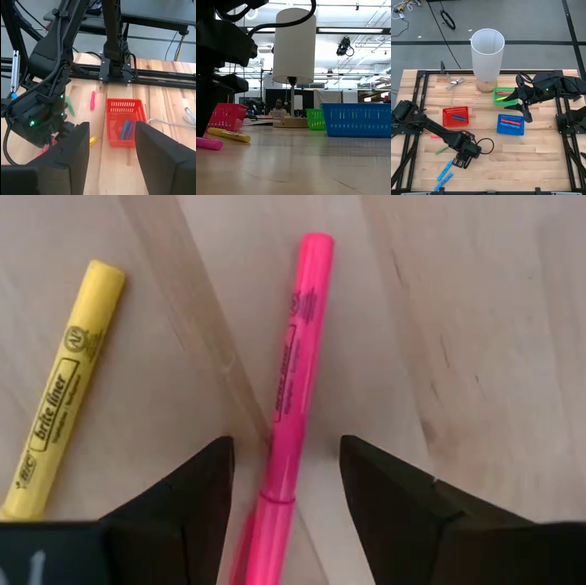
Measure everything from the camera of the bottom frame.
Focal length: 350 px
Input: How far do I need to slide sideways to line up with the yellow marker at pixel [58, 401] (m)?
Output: left by 0.061 metres
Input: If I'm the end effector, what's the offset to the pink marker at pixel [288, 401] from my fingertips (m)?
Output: left by 0.001 metres, up by 0.021 metres, back by 0.008 metres
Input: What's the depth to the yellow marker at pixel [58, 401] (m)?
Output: 0.091 metres
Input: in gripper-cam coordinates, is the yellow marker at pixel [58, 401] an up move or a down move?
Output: up
